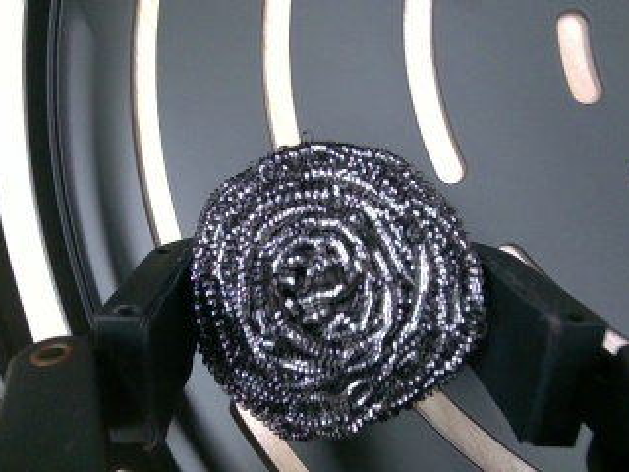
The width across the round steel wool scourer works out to 5 cm.
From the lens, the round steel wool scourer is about 6 cm away.
